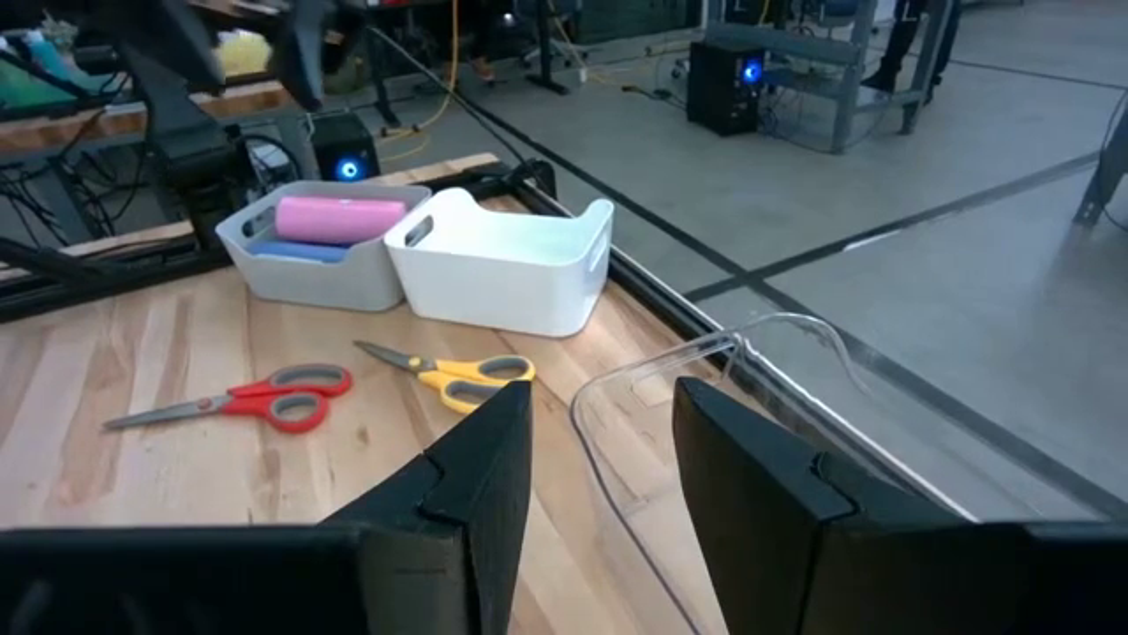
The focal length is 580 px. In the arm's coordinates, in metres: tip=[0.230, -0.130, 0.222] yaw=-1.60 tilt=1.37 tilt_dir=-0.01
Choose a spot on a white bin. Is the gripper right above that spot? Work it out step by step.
White bin: pixel (499, 270)
Spot straight below the gripper: below the image
Error right in the image ≈ -0.078 m
Error up in the image ≈ 0.358 m
Image right, in the arm's axes = (cos(yaw), sin(yaw)) = (cos(-1.60), sin(-1.60)) = (-0.029, -1.000)
Image up, in the arm's axes = (-sin(yaw), cos(yaw)) = (1.000, -0.029)
Move = error right × image right + error up × image up = -0.078 × (-0.029, -1.000) + 0.358 × (1.000, -0.029) = (0.360, 0.068) m
Target = tip + move = (0.230, -0.130) + (0.360, 0.068) = (0.590, -0.062) m
Length of the move = √(0.360² + 0.068²) = 0.366 m
Lined up (within 0.02 m)? 0.366 ≥ 0.02, so no
